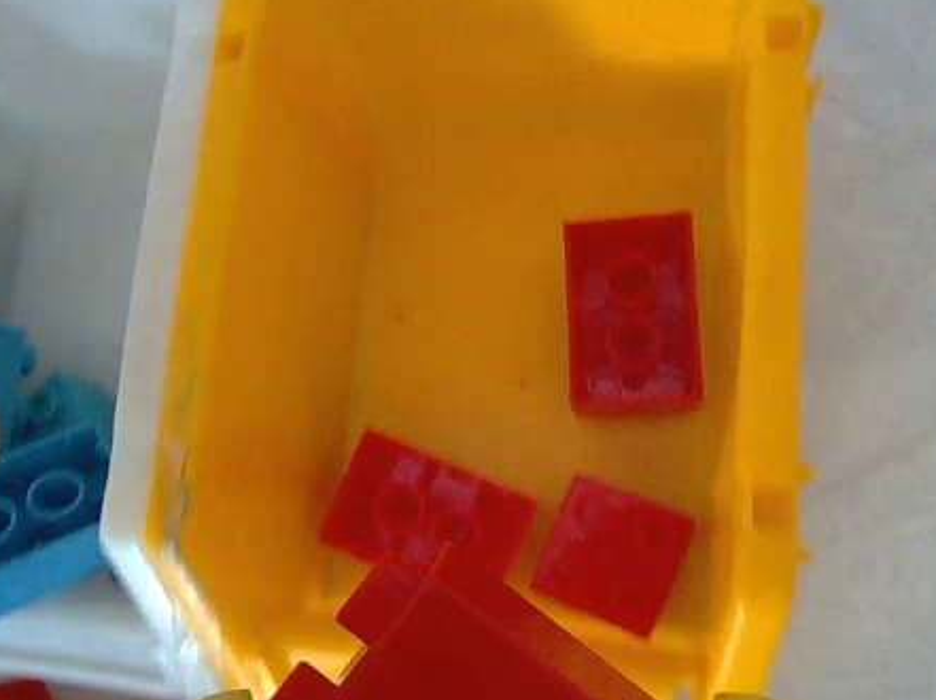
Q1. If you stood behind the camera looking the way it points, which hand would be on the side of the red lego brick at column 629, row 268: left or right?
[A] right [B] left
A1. [A]

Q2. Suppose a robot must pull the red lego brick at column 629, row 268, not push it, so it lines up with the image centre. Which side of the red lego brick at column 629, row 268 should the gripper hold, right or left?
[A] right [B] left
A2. [B]

